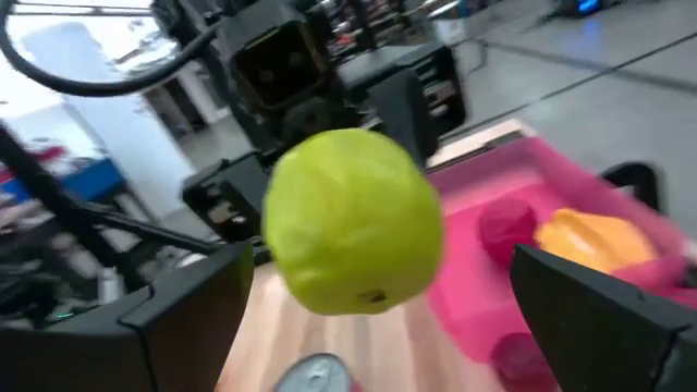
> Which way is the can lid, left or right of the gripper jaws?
Left.
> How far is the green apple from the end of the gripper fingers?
1.3 centimetres.
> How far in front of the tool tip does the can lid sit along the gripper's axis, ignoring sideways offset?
15.5 centimetres.
